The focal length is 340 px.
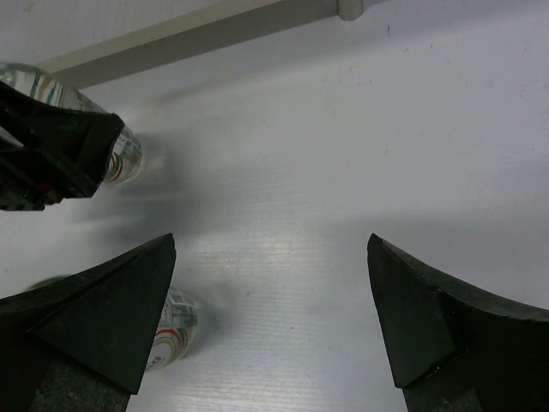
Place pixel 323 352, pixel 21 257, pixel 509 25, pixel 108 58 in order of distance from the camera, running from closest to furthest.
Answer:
pixel 323 352
pixel 509 25
pixel 21 257
pixel 108 58

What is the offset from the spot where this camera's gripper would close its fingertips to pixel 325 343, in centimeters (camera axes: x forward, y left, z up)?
(9.7, -3.7, -8.3)

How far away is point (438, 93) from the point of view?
0.278 m

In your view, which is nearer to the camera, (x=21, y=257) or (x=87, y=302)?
(x=87, y=302)

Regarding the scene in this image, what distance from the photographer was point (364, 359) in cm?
23.5

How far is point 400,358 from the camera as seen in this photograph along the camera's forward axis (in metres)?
0.108

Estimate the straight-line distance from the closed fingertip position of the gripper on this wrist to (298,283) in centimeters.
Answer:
12.5

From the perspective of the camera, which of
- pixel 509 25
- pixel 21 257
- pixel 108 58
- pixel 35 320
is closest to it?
pixel 35 320

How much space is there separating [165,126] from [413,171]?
9.84 inches

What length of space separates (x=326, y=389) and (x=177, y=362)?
124mm

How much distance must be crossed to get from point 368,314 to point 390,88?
18.9 cm

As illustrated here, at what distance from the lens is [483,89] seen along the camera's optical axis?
0.878 feet

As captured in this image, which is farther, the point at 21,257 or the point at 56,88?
the point at 21,257

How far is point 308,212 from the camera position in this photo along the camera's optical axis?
28.0 cm

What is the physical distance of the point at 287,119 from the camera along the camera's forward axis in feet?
1.027

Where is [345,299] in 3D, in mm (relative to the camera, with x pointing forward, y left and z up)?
(251, -47, -71)

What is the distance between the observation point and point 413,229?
252mm

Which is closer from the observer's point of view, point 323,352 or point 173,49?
point 323,352

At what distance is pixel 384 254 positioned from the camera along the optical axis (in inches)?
4.90

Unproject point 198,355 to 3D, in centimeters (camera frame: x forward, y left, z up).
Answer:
(27.1, 6.7, -12.2)

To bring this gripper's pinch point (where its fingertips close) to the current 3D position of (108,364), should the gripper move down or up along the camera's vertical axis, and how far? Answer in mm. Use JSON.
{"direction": "down", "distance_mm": 27}

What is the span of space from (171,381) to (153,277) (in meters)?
0.190

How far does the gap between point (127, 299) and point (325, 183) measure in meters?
0.202

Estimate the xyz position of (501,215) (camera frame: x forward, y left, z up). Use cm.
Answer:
(23.7, -15.6, -0.7)

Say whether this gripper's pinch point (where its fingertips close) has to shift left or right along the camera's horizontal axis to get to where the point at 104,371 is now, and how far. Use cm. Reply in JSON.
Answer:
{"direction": "left", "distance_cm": 4.4}

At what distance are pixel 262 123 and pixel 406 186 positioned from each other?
5.66 inches

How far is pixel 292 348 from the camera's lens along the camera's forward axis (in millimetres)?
252
